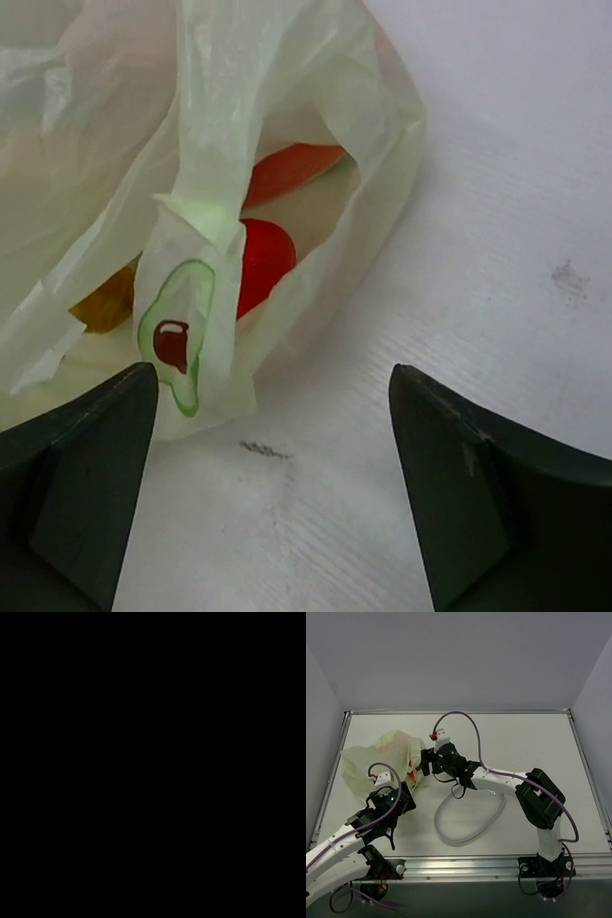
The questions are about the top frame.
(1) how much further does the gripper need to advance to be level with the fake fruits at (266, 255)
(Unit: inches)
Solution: Roughly 3.3 in
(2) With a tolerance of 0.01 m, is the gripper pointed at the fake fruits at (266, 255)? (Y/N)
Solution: N
